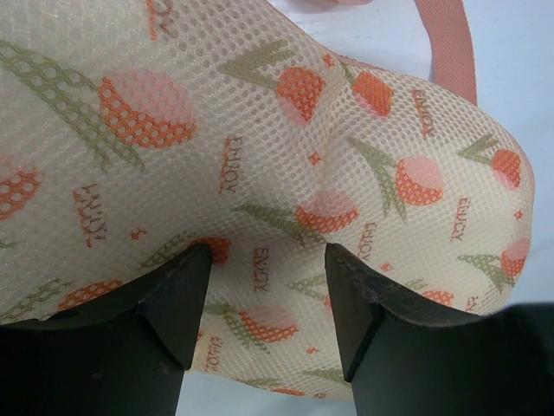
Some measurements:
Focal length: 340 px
Along the gripper's pointing direction, would the bag at (286, 147) lie beyond a 0.35 in advance?
yep

From the fingertips, how far forward (along the gripper axis) is the pink strap at (446, 47)? (in inches) No need to be exact.
About 4 in, forward only.

In the left-right direction, how far is the pink strap at (446, 47) from the fingers? (in inches) No need to be exact.
Probably 4 in right.

